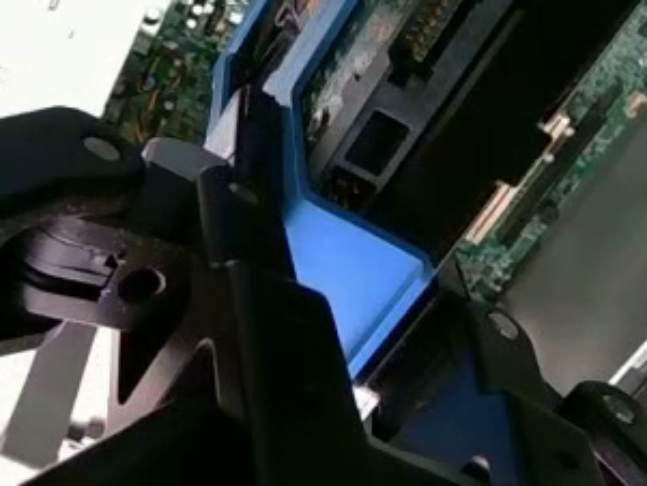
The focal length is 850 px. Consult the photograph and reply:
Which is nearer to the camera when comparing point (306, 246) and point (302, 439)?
point (302, 439)

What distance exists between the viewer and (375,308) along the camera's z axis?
13.9 cm

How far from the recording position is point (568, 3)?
0.12 metres

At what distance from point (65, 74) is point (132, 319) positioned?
8.00 inches

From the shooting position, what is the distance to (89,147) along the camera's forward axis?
4.18 inches

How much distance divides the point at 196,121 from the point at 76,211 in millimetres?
353

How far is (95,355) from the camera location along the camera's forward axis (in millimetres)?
538

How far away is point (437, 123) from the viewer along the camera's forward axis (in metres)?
0.13

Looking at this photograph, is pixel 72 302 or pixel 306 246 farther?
pixel 306 246

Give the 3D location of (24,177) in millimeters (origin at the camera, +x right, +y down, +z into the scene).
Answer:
(-34, -7, 95)

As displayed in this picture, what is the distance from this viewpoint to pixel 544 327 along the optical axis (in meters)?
0.45

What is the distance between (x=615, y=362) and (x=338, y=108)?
265 millimetres

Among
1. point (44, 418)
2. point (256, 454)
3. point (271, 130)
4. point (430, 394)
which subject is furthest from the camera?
point (44, 418)

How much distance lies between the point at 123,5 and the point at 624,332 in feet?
0.81

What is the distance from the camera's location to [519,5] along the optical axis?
0.12 metres

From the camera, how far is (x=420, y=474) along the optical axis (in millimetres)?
91

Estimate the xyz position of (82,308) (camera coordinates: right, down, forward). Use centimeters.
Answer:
(-3.1, 0.8, 10.7)

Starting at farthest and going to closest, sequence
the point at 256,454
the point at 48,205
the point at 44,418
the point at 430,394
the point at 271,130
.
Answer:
the point at 44,418 > the point at 271,130 > the point at 430,394 > the point at 48,205 > the point at 256,454

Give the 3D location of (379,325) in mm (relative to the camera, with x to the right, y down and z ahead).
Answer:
(9, 13, 139)

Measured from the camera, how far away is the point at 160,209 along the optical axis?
11.2cm

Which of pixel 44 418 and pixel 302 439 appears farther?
pixel 44 418

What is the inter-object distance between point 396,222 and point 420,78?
2.3 cm

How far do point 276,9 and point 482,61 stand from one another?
104 millimetres
